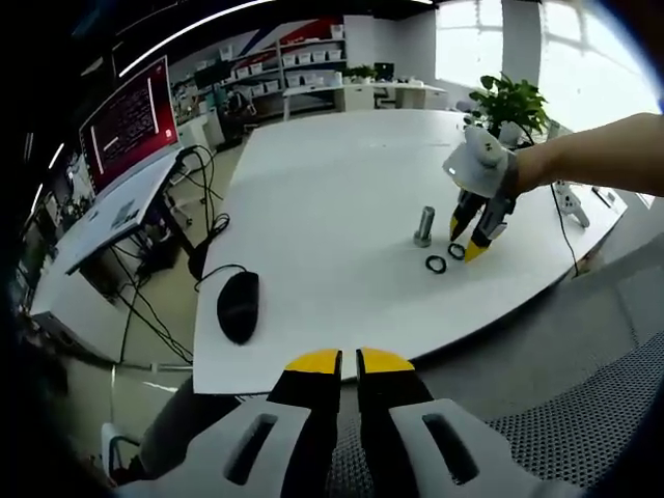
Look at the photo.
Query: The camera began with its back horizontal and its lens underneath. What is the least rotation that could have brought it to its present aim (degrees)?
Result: 43
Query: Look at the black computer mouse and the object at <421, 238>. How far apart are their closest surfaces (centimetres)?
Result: 25
